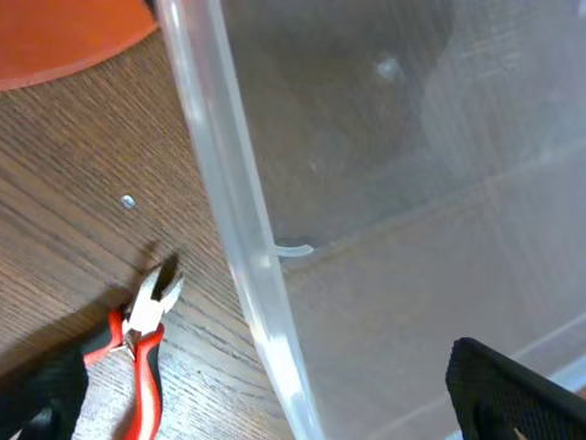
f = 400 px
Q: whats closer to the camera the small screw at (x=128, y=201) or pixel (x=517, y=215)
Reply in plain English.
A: The small screw at (x=128, y=201) is closer to the camera.
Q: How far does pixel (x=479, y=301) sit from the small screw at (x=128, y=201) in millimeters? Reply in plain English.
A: About 232 mm, straight-line.
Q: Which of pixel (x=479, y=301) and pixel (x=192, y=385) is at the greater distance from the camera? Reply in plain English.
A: Pixel (x=479, y=301) is further.
